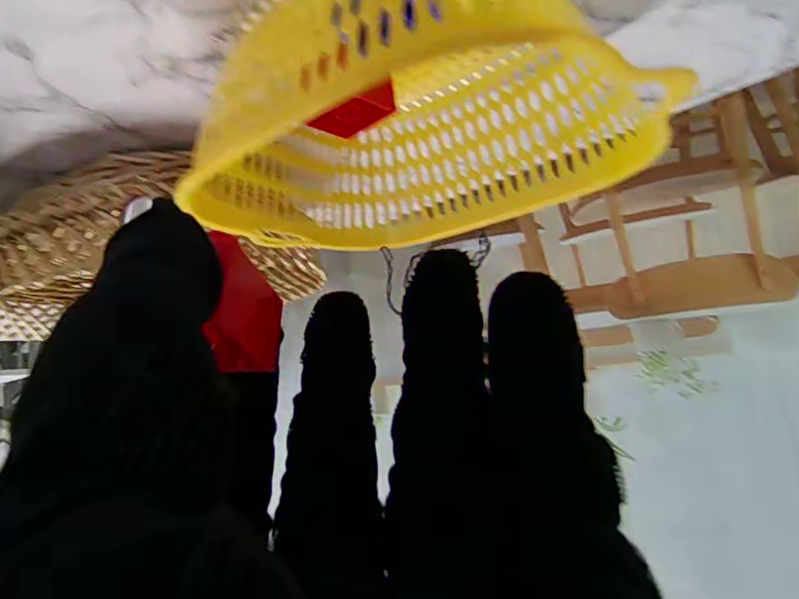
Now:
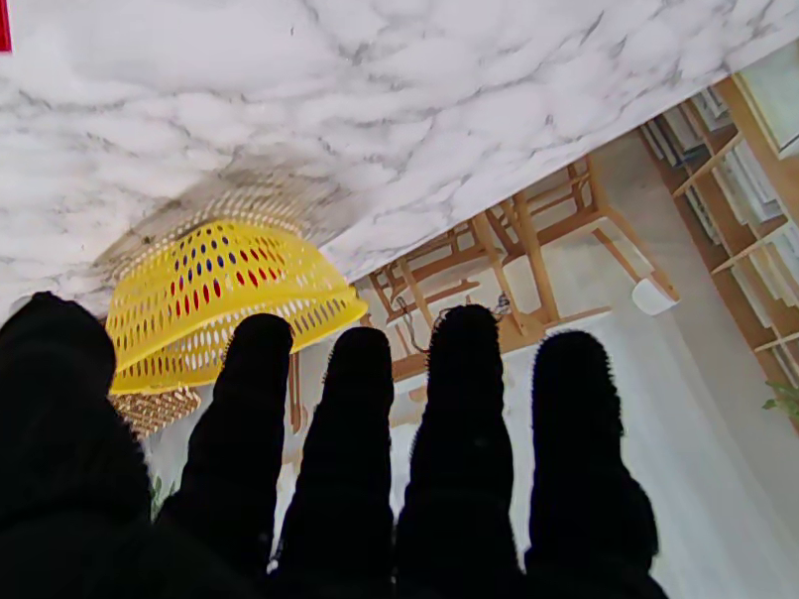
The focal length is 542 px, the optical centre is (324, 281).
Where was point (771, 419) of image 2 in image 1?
out of view
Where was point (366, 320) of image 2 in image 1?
[533, 233]
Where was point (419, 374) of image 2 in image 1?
[593, 312]
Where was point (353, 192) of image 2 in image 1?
out of view
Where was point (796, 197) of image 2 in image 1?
out of view
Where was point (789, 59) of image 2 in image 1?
out of view
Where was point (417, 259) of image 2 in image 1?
hidden
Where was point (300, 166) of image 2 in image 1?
out of view
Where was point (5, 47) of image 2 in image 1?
out of view
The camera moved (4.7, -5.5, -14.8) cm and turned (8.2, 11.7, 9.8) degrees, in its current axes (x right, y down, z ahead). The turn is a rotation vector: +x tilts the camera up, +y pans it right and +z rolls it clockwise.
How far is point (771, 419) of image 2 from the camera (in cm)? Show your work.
In image 1: out of view, so can't triangulate
Estimated depth: about 65.6 cm
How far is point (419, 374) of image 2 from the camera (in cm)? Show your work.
In image 1: (593, 312)
Lens distortion: small
Corrected for the turn = (593, 312) rotated by (-8.2, -11.7, -9.8) degrees = (476, 351)
Parallax in x = 476 - 419 = 57 px
Pixels from centre = 476 - 324 = 152 px
Depth = (focal length * move right - pixels from centre * move ahead) / parallax = (542 * 4.7 - 152 * (-14.8)) / 57 = (2547.4 - (-2249.6)) / 57 = 4797 / 57 = 84.2 cm
